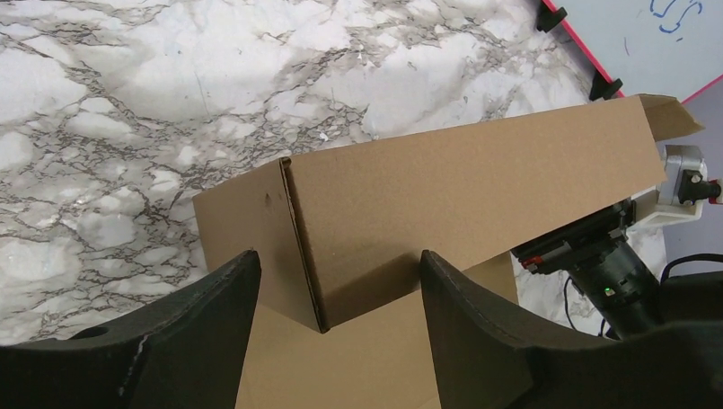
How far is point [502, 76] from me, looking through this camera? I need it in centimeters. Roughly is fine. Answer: That's 47 cm.
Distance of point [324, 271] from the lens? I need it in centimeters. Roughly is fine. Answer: Close to 13 cm.
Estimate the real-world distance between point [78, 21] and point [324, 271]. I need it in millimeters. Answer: About 246 mm, straight-line.
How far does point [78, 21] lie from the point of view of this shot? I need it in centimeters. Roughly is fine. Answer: It's 24 cm away.
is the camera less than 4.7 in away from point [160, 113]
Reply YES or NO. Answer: NO
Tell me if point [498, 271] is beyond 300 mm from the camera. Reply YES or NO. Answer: YES
